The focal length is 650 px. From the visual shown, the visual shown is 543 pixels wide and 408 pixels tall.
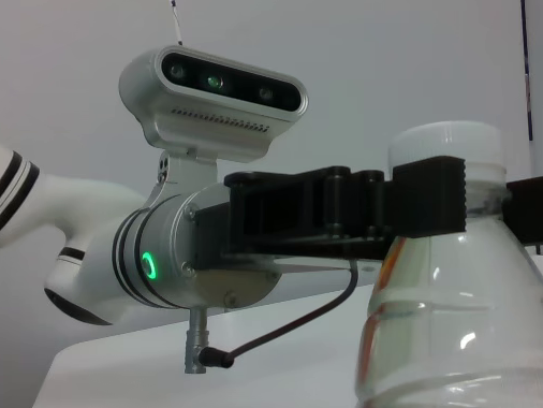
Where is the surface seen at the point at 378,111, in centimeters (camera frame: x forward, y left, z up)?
(76.4, -12.6, 11.0)

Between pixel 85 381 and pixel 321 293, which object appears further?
pixel 321 293

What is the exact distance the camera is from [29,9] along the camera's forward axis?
2.332 feet

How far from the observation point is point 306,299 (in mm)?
771

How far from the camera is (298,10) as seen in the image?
73.4 centimetres

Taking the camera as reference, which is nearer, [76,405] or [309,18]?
[76,405]

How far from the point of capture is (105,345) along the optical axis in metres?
0.729

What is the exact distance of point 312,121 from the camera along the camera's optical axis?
29.94 inches

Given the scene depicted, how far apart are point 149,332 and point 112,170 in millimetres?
189

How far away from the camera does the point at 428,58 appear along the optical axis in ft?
2.479

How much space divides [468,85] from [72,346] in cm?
54.5

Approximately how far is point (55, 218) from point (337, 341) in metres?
0.304

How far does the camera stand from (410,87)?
761 millimetres

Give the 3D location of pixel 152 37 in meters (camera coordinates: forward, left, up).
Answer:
(0.728, 0.131, 0.184)

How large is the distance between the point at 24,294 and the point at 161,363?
20.6 centimetres

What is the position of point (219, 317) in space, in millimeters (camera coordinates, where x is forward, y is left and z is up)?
(758, 60, -131)

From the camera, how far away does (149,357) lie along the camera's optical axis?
0.677 meters

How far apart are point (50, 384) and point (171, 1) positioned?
41.7 centimetres

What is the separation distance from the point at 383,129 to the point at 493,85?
0.462ft

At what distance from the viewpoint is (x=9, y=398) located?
2.561 ft

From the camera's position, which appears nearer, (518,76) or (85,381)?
(85,381)
